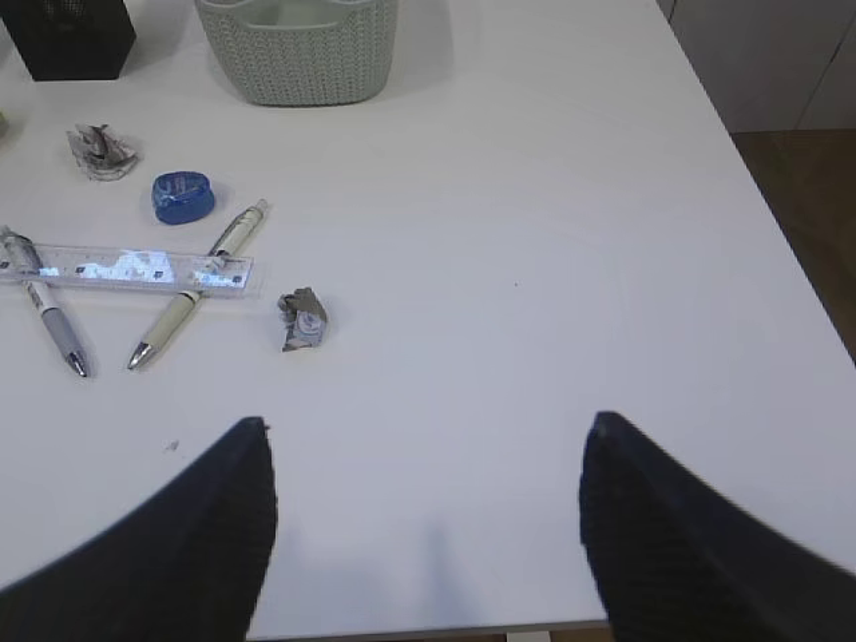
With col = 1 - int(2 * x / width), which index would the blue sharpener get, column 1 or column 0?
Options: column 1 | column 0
column 1

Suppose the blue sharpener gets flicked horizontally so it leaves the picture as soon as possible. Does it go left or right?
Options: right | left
left

